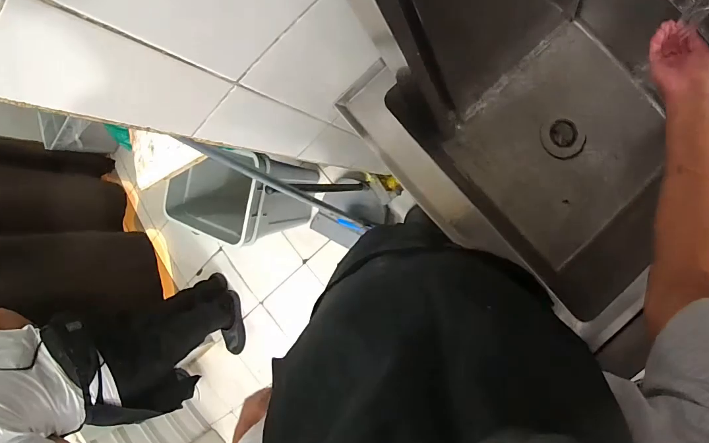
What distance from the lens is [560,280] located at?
908mm

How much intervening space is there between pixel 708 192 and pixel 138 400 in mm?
1352

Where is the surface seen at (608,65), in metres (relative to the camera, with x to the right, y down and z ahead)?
(0.606, -0.362, 0.780)

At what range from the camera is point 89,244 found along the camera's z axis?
1.561 metres

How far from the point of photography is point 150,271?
1.675m

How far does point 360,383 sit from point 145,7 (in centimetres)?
41.0

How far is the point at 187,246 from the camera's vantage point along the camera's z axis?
1731 millimetres

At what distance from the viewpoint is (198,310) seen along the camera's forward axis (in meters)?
1.556

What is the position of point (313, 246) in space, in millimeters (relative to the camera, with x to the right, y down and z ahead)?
(-157, 99, 1555)

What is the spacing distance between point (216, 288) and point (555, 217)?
134.7 cm

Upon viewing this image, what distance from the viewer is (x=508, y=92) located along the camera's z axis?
0.876 meters

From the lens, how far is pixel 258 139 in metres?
0.686

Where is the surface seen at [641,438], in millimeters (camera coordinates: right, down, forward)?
(159, 141, 171)

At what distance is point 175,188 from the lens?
1204mm

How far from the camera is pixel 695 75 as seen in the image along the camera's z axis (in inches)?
14.03
